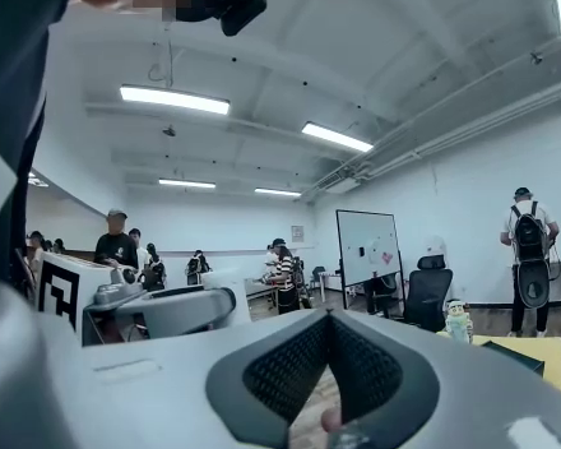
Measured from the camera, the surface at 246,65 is 2.16 meters away.
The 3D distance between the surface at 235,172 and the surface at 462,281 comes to 5.13 meters.
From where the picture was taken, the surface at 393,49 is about 1.64 meters away.
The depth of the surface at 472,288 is 1.95 meters.
